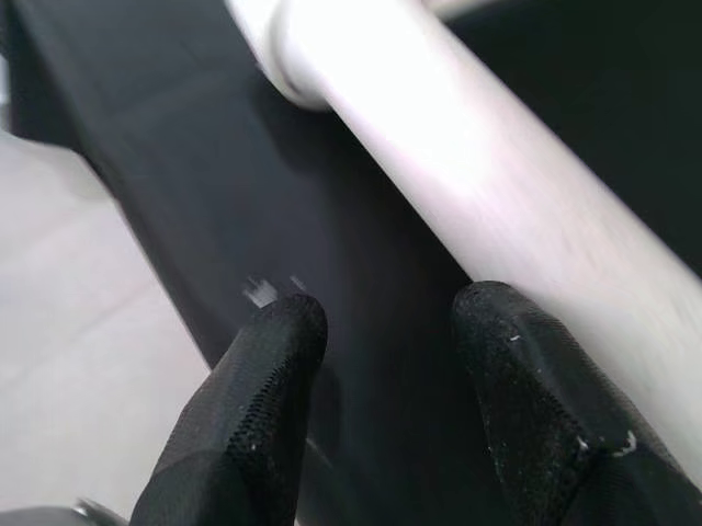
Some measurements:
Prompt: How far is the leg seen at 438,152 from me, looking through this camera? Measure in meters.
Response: 0.102 meters.

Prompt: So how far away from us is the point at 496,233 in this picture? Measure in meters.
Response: 0.096 meters.

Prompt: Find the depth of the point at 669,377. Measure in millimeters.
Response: 80 millimeters.

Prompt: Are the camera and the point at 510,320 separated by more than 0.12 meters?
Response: No.

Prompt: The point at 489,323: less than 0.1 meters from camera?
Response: Yes.

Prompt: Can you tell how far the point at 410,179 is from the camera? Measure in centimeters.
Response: 10.8 centimeters.

